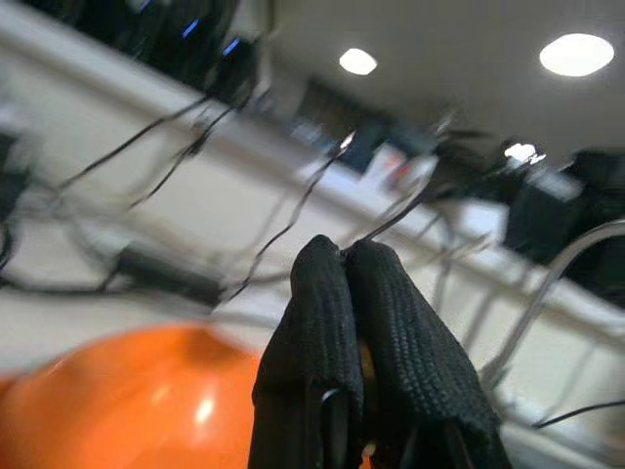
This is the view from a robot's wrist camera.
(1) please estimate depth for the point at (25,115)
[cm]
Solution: Somewhere near 50.5 centimeters.
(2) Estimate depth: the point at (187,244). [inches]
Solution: It's roughly 21.2 inches from the lens.
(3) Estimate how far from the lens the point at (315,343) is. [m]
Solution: 0.061 meters, roughly.
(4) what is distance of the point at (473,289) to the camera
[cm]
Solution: Roughly 61.1 centimeters.
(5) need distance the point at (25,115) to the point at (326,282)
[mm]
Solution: Best guess: 601 millimeters.
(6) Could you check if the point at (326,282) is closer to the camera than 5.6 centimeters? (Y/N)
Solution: N
